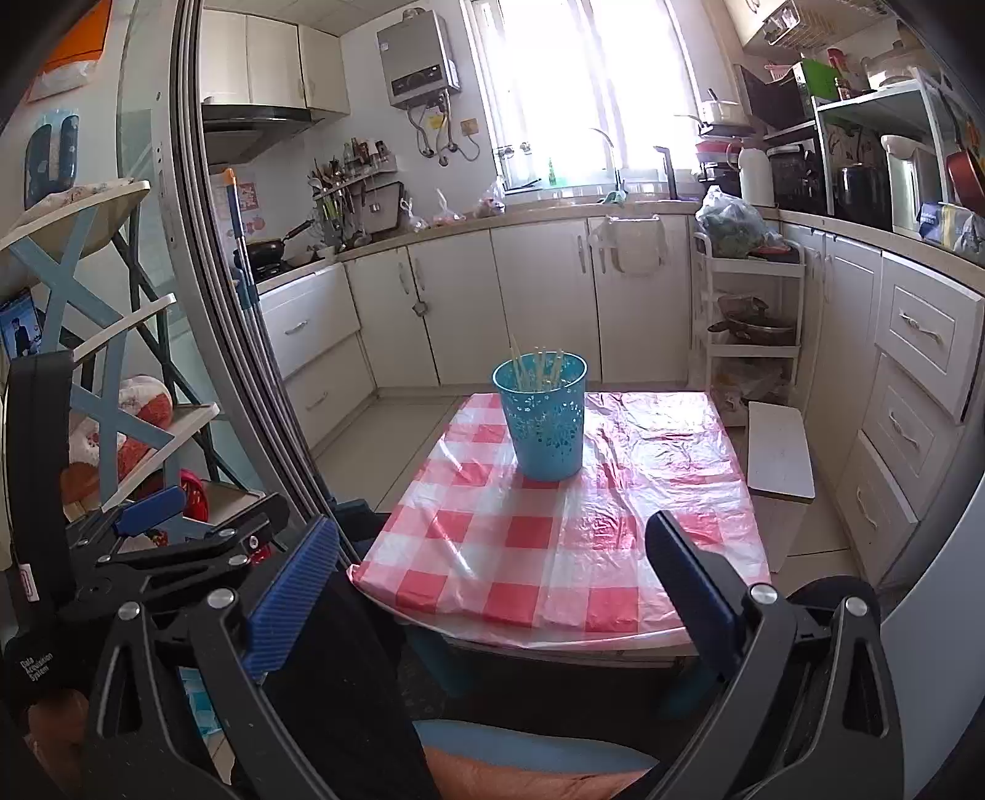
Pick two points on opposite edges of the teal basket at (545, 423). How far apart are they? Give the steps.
True size: about 10.3 cm
Edges: (508, 423), (583, 414)
Size in pixels = sqrt((583 - 508)^2 + (423 - 414)^2) = 76 px
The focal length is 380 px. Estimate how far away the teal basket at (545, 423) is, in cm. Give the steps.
Depth = focal length * true size / size in pixels = 380 * 10.3 / 76 = 51.5 cm
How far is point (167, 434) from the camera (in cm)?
33.1
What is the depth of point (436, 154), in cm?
164.1
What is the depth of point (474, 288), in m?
1.460
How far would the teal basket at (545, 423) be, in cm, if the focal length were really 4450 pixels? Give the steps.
Depth = focal length * true size / size in pixels = 4450 * 10.3 / 76 = 603.1 cm
